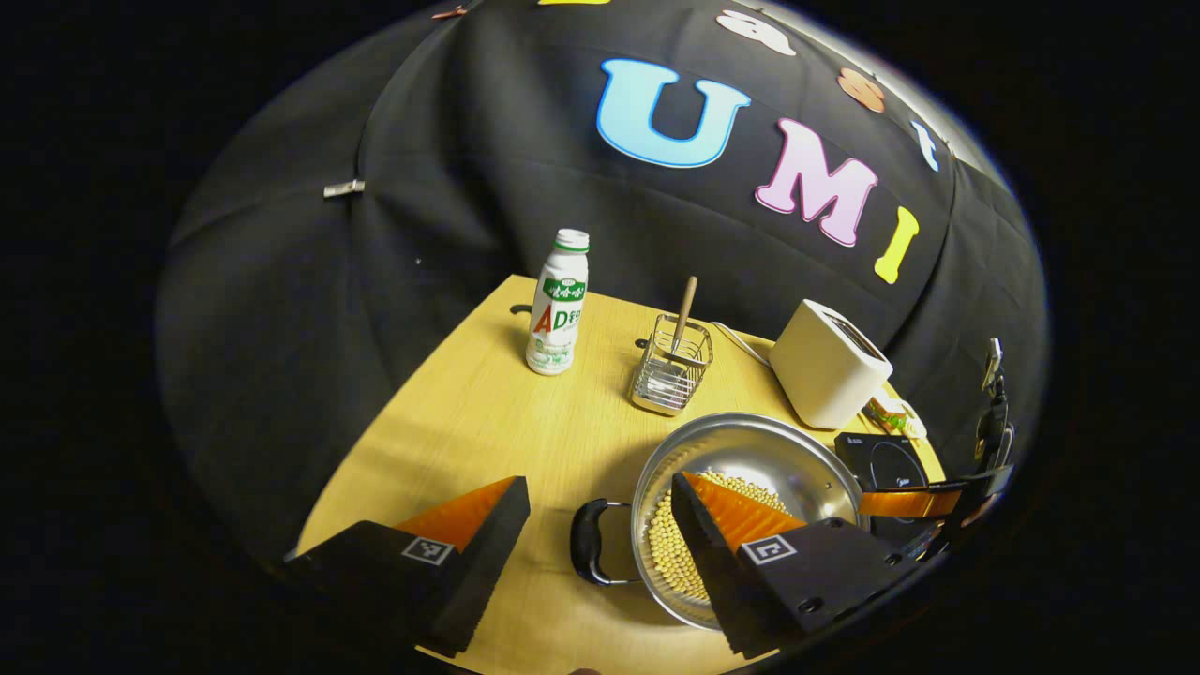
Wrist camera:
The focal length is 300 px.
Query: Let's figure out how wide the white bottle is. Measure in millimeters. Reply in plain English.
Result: It measures about 56 mm.
